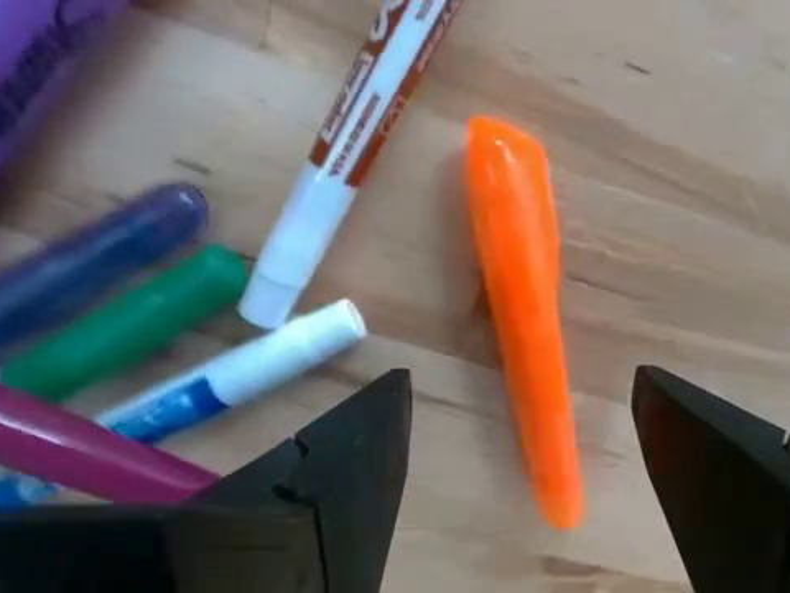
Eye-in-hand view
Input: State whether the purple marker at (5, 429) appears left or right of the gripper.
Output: Left, I think.
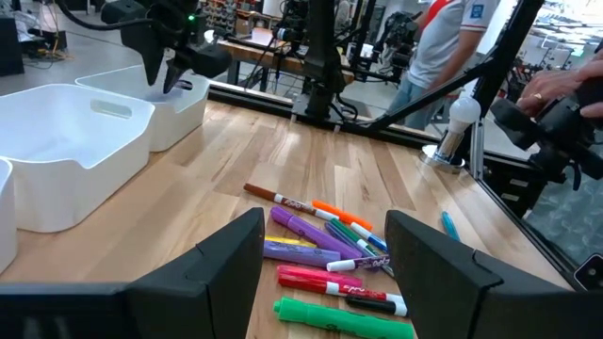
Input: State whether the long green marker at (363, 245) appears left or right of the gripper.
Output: Right, I think.
